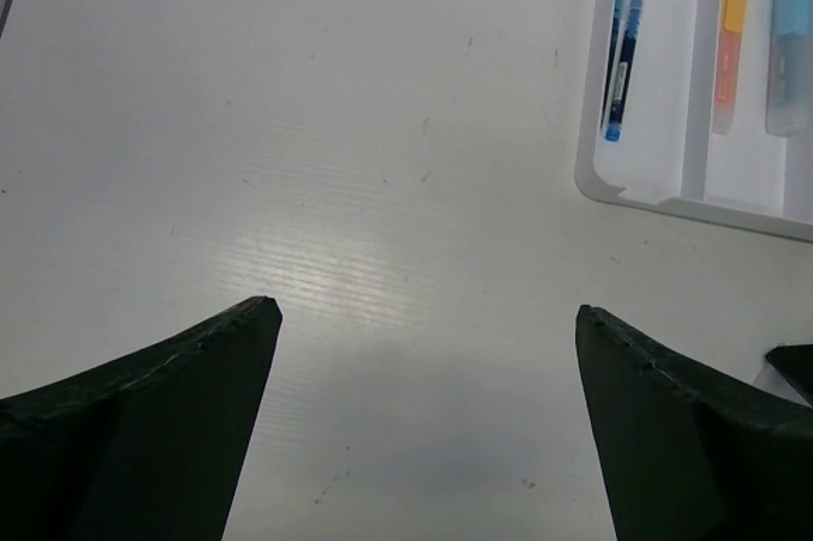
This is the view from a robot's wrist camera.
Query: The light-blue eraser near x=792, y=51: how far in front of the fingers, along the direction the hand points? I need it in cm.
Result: 29.5 cm
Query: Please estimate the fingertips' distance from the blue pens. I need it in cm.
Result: 33.4 cm
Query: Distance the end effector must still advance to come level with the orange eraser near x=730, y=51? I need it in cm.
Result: 29.1 cm
